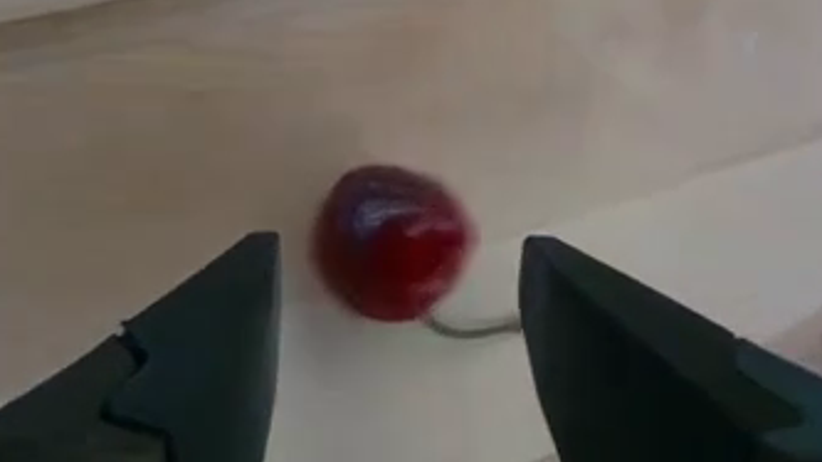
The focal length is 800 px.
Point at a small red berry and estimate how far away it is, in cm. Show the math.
Pixel: (396, 243)
Opposite edges: (320, 208), (455, 276)
Span in the image = sqrt((455 - 320)^2 + (276 - 208)^2) = 151 px
True span ≈ 2.2 cm
Depth = focal length * true span / span in the image = 800 * 2.2 / 151 = 11.7 cm
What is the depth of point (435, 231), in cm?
11.2
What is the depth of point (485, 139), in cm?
13.4
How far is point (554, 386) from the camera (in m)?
0.09
